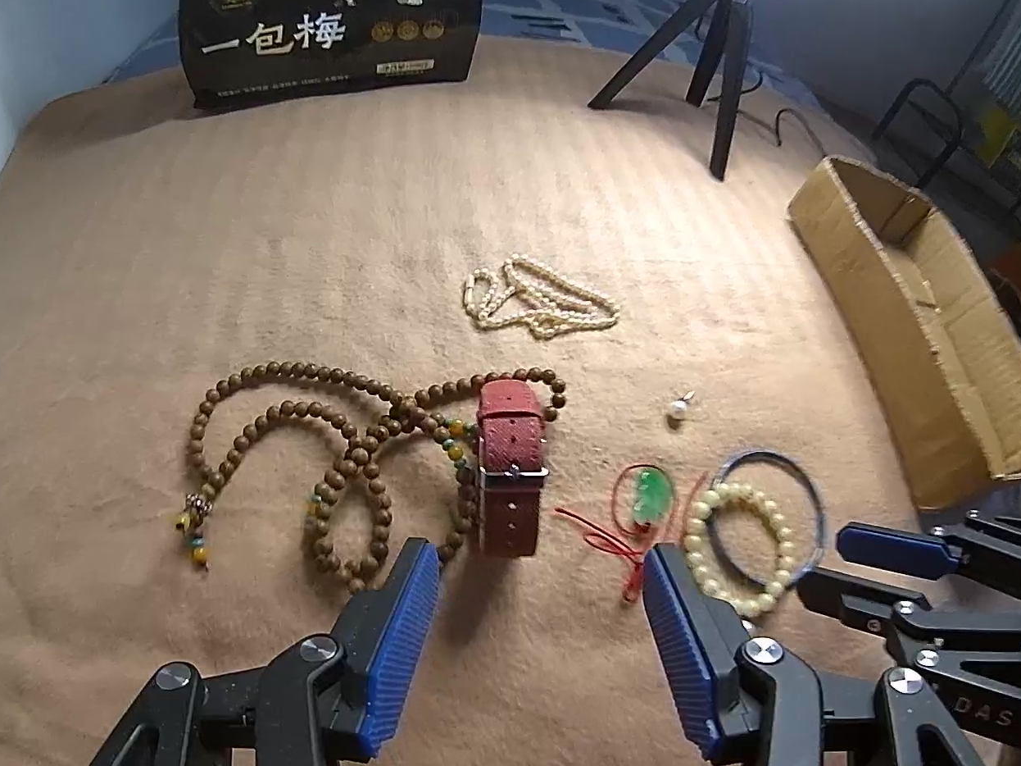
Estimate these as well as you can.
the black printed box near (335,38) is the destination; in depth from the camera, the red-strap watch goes farther
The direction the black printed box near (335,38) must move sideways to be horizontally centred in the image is right.
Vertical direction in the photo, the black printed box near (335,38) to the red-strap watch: down.
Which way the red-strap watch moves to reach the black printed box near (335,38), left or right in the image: left.
